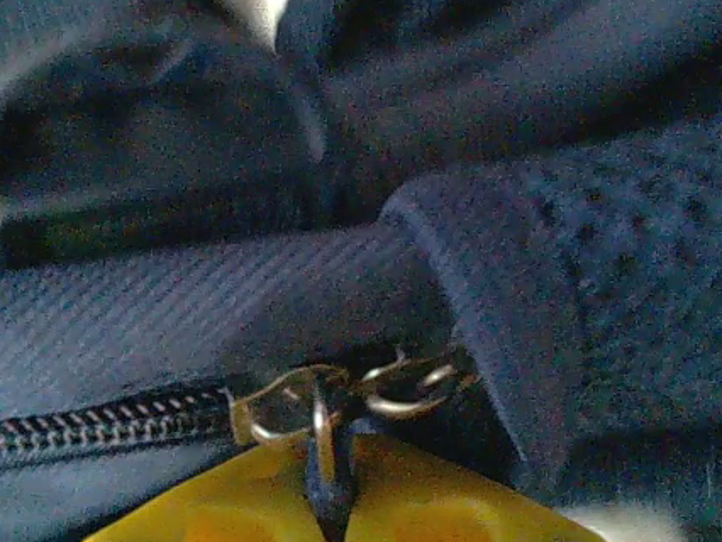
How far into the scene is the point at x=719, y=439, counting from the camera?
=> The camera depth at the point at x=719, y=439 is 10 centimetres.
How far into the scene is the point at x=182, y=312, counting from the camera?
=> The camera depth at the point at x=182, y=312 is 7 centimetres.
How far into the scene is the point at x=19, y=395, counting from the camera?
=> The camera depth at the point at x=19, y=395 is 7 centimetres.
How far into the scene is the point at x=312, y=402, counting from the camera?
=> The camera depth at the point at x=312, y=402 is 8 centimetres.
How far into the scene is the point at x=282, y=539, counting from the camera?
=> The camera depth at the point at x=282, y=539 is 7 centimetres.
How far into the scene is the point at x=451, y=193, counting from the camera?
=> The camera depth at the point at x=451, y=193 is 8 centimetres.
